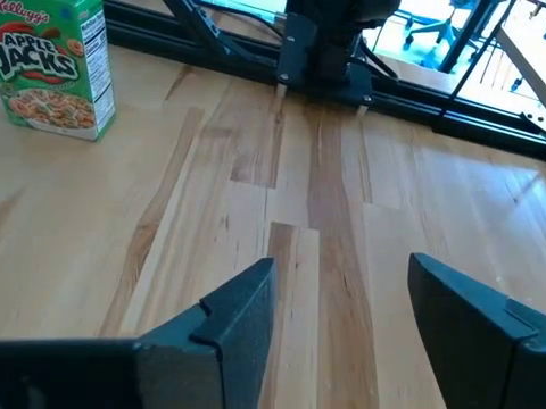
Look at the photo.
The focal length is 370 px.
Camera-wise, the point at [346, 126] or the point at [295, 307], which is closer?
the point at [295, 307]
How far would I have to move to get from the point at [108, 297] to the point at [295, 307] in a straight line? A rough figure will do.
0.13 meters
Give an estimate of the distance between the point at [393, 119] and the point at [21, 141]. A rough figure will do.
0.41 meters
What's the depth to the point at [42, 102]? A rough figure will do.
0.32 meters
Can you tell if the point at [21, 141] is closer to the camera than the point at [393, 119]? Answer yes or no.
yes
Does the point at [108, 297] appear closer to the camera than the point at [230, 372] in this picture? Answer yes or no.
no
